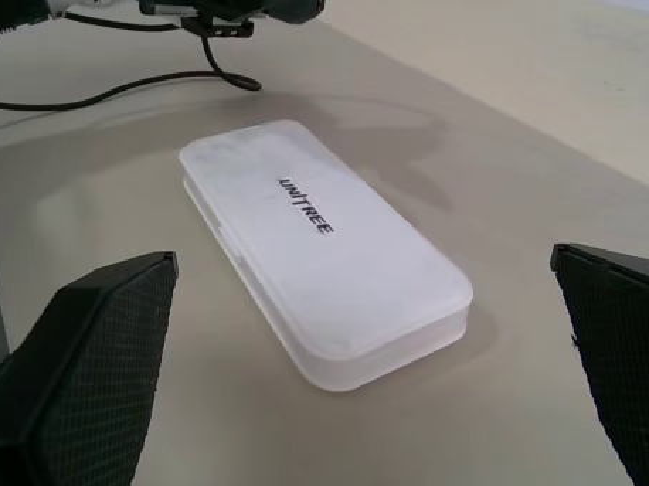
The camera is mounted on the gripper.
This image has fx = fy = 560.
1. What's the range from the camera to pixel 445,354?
0.263m
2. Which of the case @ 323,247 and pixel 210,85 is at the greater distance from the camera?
pixel 210,85
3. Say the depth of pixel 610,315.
0.084m
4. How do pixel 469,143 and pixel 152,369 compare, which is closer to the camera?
pixel 152,369
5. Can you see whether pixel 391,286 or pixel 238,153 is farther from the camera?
pixel 238,153
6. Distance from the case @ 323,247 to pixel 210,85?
0.266m
